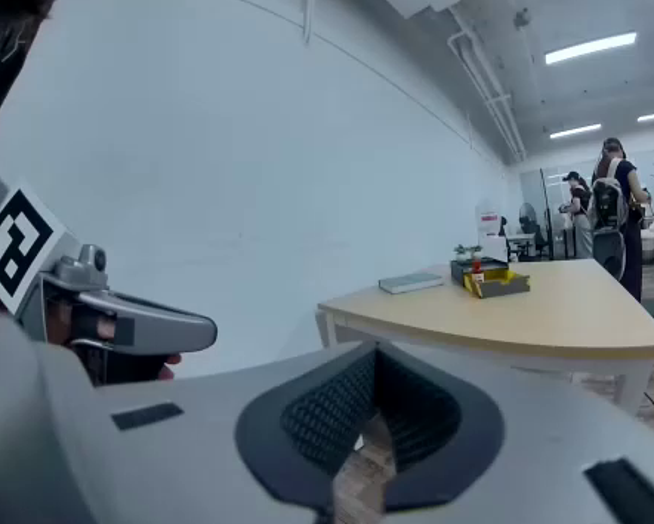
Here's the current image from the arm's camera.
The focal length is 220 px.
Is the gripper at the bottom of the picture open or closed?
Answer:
It looks partly open.
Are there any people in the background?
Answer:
Yes, two people are standing in the background on the right.
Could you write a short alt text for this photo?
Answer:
A gripper's view of a light wood-topped table holding a book and small boxes, in a white-walled room with people in the background.
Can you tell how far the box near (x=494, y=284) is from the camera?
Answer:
0.63m
